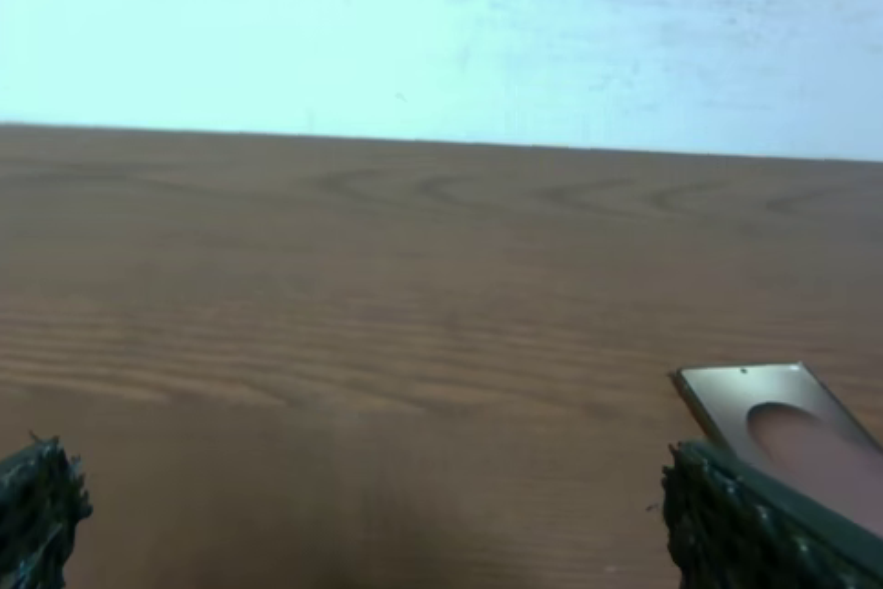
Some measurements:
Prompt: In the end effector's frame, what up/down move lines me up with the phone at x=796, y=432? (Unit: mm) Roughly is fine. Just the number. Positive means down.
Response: 132

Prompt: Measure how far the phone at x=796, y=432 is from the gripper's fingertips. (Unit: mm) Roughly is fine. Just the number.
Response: 301

